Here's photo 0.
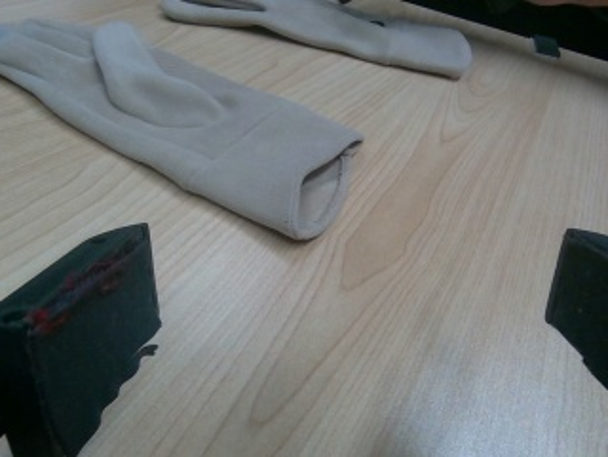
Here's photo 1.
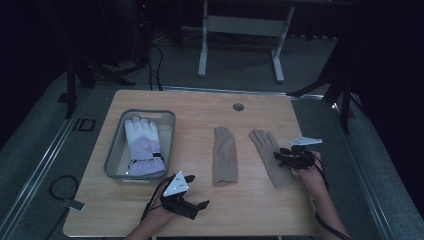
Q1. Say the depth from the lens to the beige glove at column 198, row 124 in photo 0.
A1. Close to 22.0 centimetres.

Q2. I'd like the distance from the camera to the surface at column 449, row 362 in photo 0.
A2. 13.7 centimetres or so.

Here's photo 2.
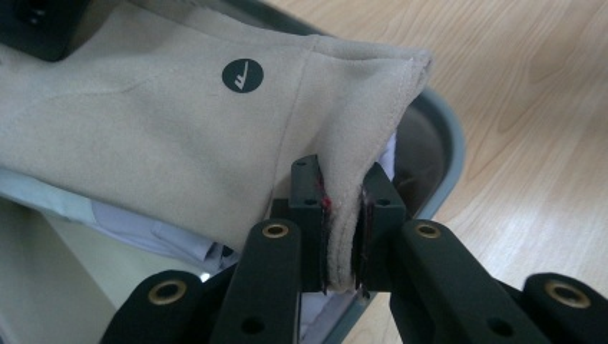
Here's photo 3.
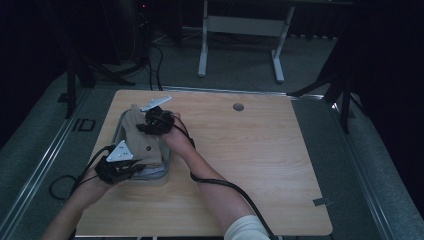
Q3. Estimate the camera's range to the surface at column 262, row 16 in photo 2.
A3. That's 17.6 centimetres.

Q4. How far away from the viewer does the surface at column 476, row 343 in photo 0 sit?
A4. Approximately 14.4 centimetres.

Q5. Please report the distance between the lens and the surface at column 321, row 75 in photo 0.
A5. 28.4 centimetres or so.

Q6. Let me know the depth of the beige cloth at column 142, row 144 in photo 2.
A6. 13.3 centimetres or so.

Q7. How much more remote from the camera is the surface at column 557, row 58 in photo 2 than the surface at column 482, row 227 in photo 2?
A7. The surface at column 557, row 58 in photo 2 is farther by 5.8 centimetres.

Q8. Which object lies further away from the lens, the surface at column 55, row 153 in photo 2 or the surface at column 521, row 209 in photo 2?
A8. I'd go with the surface at column 521, row 209 in photo 2.

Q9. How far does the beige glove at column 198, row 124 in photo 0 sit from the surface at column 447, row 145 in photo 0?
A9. Close to 14.0 centimetres.

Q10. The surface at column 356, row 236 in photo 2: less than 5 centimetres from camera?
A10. no

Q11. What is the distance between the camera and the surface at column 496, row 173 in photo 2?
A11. Around 21.4 centimetres.

